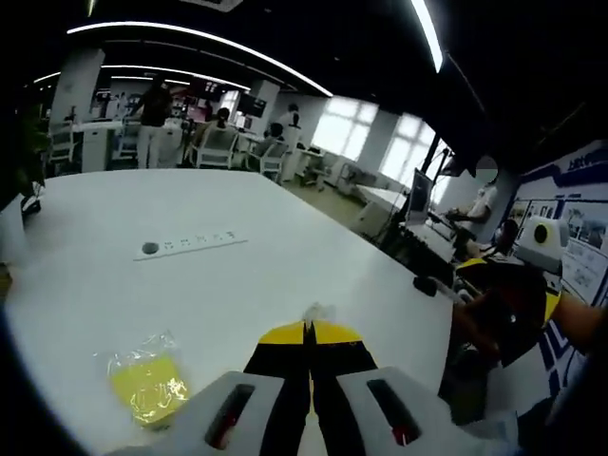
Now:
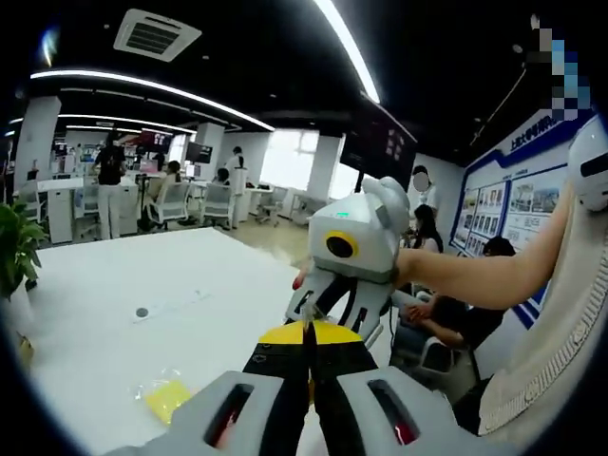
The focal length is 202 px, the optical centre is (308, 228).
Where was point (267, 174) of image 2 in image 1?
[319, 138]
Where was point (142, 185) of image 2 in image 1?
[187, 134]
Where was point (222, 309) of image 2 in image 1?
[257, 260]
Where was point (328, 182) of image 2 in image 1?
[380, 158]
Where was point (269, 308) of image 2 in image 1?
[317, 270]
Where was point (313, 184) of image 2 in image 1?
[365, 157]
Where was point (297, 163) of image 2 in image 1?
[352, 133]
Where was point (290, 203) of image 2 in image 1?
[338, 171]
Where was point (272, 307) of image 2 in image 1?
[320, 269]
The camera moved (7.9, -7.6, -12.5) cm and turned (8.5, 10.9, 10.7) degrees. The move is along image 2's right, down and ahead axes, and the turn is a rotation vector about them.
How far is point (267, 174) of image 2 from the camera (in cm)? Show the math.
Match in image 1: (319, 138)
Lens distortion: too large to triangulate
Depth by eye ≈ 578.7 cm
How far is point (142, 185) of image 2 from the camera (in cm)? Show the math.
Match in image 1: (187, 134)
Lens distortion: too large to triangulate
Depth by eye ≈ 241.2 cm
